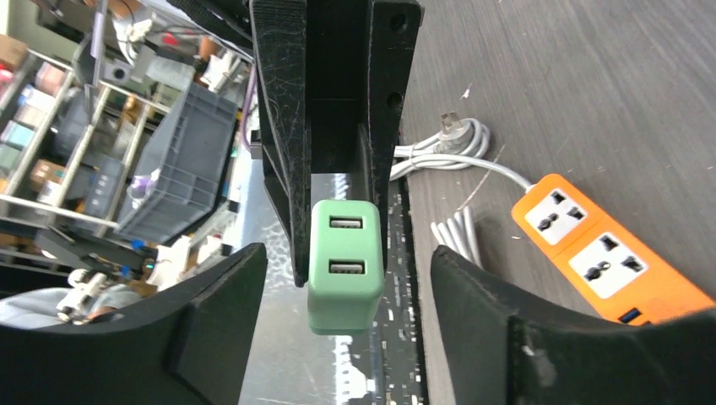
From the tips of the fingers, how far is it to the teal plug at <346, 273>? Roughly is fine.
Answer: 1 inch, roughly.
